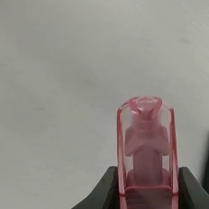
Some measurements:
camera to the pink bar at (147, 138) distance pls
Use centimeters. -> 13 centimeters
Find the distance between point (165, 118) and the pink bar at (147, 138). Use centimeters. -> 1 centimeter
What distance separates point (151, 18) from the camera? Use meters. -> 0.30 meters
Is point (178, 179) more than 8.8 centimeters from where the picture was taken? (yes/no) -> yes
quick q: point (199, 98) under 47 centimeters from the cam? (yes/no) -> yes
